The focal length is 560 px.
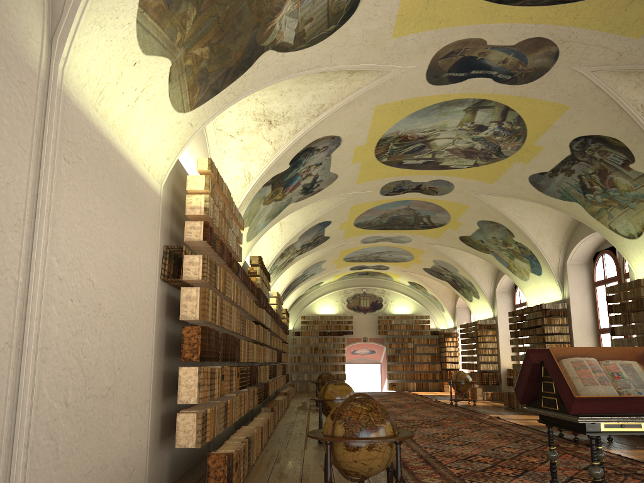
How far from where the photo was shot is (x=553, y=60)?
10.6m

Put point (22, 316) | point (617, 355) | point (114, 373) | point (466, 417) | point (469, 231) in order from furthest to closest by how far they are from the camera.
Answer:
point (469, 231) > point (466, 417) > point (617, 355) > point (114, 373) > point (22, 316)

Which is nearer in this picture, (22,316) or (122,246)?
(22,316)

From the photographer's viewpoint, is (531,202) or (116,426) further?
(531,202)

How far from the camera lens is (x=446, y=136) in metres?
14.3

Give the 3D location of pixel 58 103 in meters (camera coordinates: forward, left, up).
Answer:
(4.54, 2.14, 1.22)

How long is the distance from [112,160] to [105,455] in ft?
9.75

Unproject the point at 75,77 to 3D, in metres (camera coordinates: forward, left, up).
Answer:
(4.82, 2.14, 1.51)

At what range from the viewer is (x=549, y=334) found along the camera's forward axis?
20758 mm

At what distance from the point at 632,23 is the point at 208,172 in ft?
24.1

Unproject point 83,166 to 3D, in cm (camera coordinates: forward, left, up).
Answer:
(502, 215, 77)

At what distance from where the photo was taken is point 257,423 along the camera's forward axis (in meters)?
12.3

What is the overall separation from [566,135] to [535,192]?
11.9ft

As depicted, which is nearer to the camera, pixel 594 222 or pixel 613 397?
pixel 613 397

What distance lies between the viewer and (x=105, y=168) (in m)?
5.56

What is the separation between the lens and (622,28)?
9373mm

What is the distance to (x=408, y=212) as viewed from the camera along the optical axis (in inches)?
851

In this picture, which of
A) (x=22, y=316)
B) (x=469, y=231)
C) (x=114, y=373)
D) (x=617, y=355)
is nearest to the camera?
(x=22, y=316)

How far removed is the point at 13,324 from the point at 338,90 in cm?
820

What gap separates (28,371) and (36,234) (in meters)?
1.02

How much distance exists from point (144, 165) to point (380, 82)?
571 cm

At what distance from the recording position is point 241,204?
12.2 metres

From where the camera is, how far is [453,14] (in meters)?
9.17
